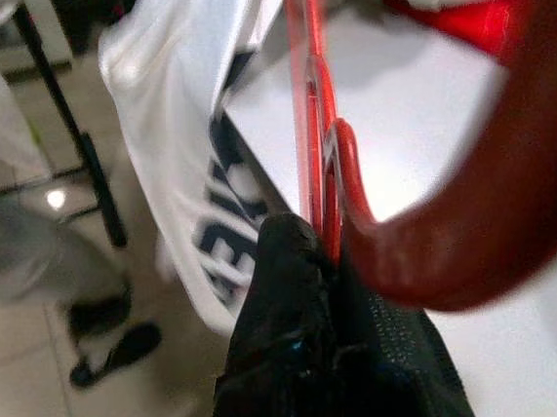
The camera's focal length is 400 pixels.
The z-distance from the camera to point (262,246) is 80 mm.
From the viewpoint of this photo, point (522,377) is 174 mm away.
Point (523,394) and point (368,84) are 201 mm apart.
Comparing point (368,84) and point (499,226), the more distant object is point (368,84).
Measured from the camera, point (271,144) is 236 mm away.
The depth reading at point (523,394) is 170 mm.
